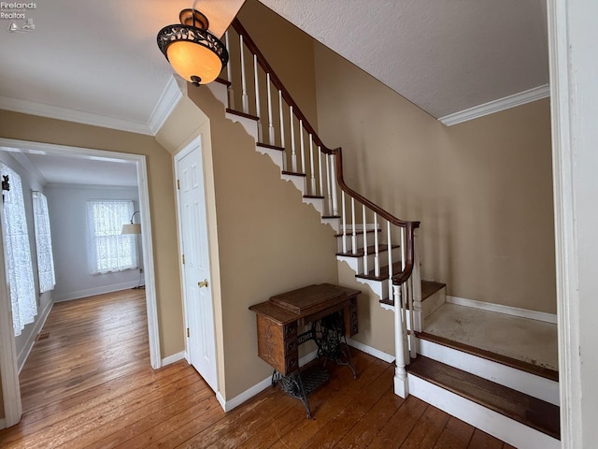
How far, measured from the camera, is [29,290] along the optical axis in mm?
2811

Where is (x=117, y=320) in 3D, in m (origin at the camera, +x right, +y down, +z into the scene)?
(-2.89, 1.52, 3.81)

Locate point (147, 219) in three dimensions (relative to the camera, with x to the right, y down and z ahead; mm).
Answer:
(-1525, -52, 2406)

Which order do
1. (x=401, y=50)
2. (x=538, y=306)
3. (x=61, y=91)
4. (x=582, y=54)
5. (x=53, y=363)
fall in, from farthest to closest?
(x=53, y=363)
(x=538, y=306)
(x=61, y=91)
(x=401, y=50)
(x=582, y=54)

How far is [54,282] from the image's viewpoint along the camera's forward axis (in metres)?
4.59

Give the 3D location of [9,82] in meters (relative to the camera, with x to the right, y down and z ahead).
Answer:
(-1.93, -0.95, 1.60)

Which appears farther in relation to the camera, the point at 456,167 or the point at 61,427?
the point at 456,167

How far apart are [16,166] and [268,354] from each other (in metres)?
4.10

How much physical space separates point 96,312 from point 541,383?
5762 millimetres

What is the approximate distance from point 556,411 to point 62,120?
13.5 feet

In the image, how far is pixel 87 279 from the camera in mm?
5250

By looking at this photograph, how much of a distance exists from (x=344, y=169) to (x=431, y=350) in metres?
2.47

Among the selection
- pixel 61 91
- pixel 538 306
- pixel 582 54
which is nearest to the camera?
pixel 582 54

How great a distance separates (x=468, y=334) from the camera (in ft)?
6.77

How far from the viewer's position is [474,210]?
250 cm

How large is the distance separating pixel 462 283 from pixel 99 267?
6850mm

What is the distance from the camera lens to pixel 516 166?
226cm

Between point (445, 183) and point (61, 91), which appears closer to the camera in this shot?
point (61, 91)

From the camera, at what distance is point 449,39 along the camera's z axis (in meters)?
1.35

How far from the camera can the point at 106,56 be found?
56.3 inches

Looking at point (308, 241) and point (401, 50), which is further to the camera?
point (308, 241)

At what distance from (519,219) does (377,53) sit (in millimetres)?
2072

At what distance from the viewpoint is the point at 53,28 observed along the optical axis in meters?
1.21
